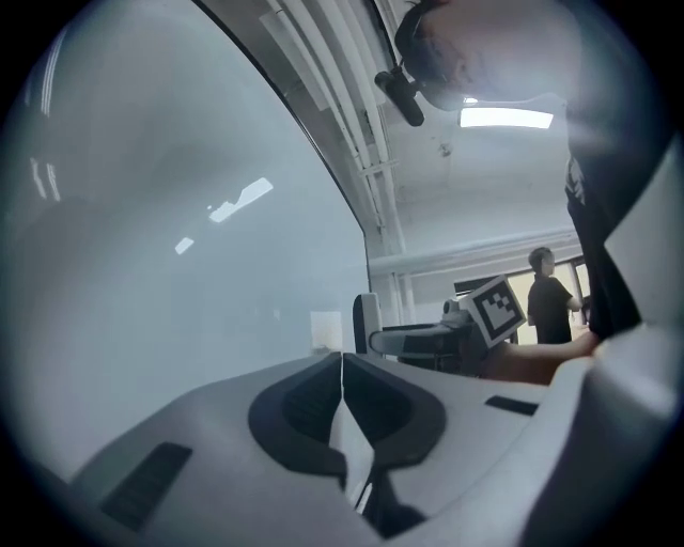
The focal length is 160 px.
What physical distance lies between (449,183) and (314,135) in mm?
2271

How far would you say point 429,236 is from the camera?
2156 millimetres

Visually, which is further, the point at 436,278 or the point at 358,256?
the point at 436,278

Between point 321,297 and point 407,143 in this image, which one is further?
point 407,143

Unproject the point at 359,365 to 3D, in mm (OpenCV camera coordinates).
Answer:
(10, 53, 86)

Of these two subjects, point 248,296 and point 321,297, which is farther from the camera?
point 321,297

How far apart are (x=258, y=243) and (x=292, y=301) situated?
0.267ft

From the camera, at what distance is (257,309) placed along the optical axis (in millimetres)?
144

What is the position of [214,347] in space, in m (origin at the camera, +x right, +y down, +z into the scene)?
(-0.097, 0.056, 0.097)

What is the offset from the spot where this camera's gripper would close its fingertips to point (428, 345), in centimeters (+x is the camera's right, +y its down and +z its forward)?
(8.8, 2.7, 5.1)

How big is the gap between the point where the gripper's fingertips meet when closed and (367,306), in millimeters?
101

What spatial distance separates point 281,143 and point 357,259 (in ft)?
1.263

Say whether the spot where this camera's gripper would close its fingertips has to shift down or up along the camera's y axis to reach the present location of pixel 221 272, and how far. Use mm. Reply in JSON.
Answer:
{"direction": "up", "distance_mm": 54}

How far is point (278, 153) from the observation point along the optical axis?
20.0 cm

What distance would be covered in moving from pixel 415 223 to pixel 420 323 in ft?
4.792

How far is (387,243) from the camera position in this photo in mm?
2287

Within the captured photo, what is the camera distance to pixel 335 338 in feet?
0.946

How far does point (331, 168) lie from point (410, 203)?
1.497 meters

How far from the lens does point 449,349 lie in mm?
154

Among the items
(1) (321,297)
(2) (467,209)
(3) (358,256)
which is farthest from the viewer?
(2) (467,209)

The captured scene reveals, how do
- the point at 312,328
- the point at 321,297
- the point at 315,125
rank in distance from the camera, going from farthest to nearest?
1. the point at 315,125
2. the point at 321,297
3. the point at 312,328

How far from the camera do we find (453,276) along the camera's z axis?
81.87 inches

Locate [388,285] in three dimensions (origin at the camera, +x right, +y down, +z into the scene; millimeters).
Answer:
(641, 167, 2217)

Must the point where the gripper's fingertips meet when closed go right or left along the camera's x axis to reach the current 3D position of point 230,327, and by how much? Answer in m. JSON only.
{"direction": "left", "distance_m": 0.100}

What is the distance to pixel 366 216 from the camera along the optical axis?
2.638 metres

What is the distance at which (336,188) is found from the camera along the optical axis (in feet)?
1.409

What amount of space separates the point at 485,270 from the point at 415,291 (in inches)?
46.76
